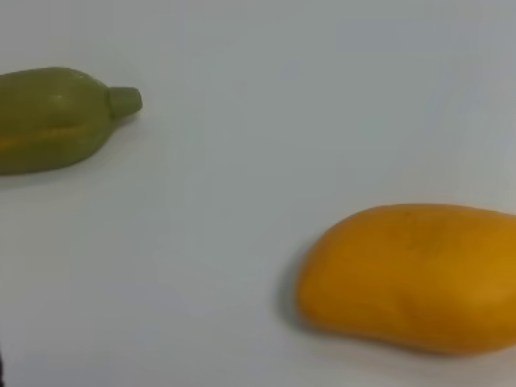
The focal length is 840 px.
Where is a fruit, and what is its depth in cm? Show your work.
Position in the image: (433, 278)
Endpoints: (427, 350), (449, 205)
Size in pixels = √((449 − 427)² + (350 − 205)²) = 147 px
Real size ≈ 6.3 cm
Depth = focal length × real size / size in pixels = 840 × 6.3 / 147 = 36.0 cm
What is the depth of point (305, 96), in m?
0.469
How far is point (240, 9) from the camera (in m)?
0.508
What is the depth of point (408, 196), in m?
0.431
